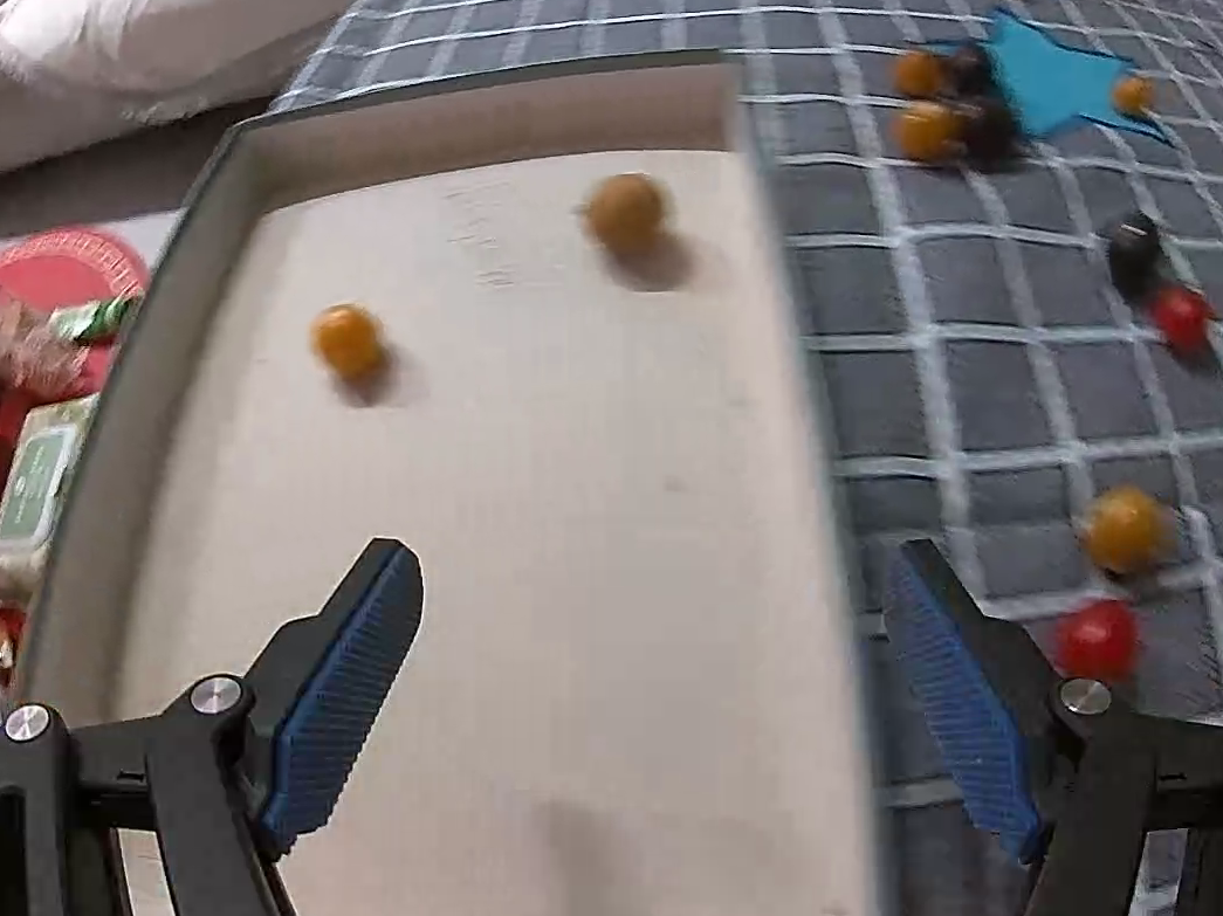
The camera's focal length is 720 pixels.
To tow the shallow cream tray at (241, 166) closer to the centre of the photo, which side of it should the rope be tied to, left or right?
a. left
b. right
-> b.
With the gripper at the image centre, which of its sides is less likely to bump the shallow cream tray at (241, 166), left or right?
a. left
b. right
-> b.
